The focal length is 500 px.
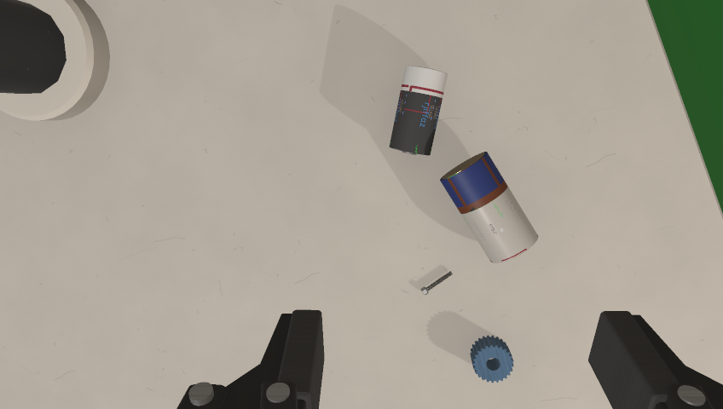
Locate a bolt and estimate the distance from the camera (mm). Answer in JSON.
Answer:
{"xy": [435, 283], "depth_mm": 335}

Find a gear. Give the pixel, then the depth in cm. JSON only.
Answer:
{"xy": [494, 365], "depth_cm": 33.4}

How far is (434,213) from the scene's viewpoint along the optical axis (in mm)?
330

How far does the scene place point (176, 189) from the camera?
1.135 ft

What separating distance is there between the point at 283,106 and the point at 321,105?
25 mm

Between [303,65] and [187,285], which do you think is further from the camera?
[187,285]

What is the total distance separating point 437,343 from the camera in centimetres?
34.5

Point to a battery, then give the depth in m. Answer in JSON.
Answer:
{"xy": [418, 110], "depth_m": 0.295}

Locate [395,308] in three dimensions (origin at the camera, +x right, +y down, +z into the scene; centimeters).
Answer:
(2.3, 7.2, 34.4)

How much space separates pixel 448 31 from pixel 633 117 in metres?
0.125

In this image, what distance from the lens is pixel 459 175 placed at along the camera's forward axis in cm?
29.3

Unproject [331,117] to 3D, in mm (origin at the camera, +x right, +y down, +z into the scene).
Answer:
(-20, -57, 327)

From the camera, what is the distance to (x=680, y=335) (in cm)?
32.7

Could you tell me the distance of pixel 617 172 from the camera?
31.4cm

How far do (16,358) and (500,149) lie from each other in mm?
387

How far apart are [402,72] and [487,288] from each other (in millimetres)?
152

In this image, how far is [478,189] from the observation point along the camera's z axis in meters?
0.292

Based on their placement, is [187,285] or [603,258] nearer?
[603,258]

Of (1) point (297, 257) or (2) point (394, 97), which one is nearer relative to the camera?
(2) point (394, 97)

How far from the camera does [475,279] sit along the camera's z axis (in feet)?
1.098
